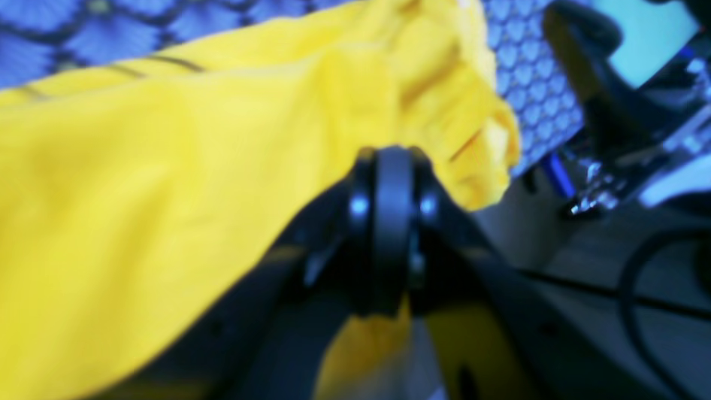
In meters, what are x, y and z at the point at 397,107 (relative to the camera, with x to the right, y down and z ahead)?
(0.020, -0.043, 0.188)

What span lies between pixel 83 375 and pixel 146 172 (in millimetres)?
71

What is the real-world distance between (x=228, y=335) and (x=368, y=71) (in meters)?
0.136

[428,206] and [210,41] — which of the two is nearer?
[428,206]

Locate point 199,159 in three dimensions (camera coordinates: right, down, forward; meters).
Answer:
(-0.059, -0.015, 0.160)

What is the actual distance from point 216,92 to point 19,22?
2.63 inches

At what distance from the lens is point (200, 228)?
0.161 metres

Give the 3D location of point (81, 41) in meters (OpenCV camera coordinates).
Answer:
(-0.102, -0.059, 0.158)

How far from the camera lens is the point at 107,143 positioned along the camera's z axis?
14.7 cm

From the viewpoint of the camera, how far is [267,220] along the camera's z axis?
0.554 ft

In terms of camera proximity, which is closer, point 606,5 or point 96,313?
point 96,313

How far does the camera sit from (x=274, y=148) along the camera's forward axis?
0.170m

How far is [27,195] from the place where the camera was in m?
0.136

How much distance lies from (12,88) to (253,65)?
84 millimetres

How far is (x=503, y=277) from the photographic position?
2.89 inches

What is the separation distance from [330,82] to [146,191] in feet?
0.274

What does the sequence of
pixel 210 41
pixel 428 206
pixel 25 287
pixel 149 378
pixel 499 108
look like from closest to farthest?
1. pixel 149 378
2. pixel 428 206
3. pixel 25 287
4. pixel 210 41
5. pixel 499 108

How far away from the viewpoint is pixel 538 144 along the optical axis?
38.3 cm

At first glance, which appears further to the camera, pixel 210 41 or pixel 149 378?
pixel 210 41

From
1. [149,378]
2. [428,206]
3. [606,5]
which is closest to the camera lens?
[149,378]

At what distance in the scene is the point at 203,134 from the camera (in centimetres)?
16.1

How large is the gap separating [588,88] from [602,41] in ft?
0.076

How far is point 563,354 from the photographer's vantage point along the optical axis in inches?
2.31
